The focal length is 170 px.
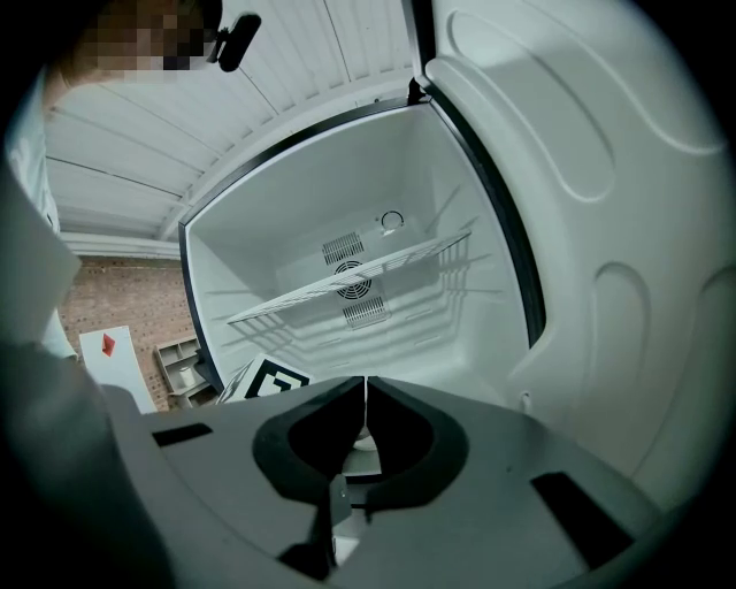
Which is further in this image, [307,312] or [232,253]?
[307,312]

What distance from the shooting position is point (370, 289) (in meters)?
0.361

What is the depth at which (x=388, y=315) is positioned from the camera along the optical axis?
0.364 m

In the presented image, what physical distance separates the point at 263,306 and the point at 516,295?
0.292 metres

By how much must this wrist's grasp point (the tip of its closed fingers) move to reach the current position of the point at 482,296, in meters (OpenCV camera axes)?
(0.154, -0.047, 0.090)

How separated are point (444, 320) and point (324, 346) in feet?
0.887

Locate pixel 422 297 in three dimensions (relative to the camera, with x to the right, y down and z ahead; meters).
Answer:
(0.118, 0.013, 0.353)

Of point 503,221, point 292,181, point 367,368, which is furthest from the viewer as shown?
point 367,368

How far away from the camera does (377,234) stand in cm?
35.7

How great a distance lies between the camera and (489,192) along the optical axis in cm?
11.7

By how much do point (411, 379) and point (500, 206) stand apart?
35.6 centimetres

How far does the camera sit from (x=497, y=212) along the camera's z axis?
0.120m

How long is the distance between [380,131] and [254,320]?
0.346 metres

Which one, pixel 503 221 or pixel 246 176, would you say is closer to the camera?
pixel 503 221

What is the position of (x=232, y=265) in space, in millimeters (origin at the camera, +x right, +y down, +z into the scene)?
(-235, -46, 261)

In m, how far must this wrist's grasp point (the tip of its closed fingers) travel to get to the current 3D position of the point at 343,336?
0.276

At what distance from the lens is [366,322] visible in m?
0.370

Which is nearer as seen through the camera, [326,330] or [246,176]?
[246,176]

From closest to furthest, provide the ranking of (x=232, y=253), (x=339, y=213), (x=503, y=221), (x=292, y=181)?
(x=503, y=221) → (x=292, y=181) → (x=232, y=253) → (x=339, y=213)

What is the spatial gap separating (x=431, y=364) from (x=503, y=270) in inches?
10.96

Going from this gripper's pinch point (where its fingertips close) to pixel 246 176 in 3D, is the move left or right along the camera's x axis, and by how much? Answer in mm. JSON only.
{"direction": "left", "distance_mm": 143}

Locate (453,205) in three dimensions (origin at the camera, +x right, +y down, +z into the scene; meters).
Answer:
(0.108, -0.106, 0.188)

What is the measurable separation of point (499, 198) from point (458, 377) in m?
0.315

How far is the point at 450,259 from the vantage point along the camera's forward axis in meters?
0.259

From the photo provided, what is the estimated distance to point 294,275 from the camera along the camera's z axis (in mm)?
380

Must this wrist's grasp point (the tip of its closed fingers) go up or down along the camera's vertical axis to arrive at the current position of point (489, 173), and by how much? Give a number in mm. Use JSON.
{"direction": "up", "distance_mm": 145}

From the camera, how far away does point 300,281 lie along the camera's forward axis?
37.9cm
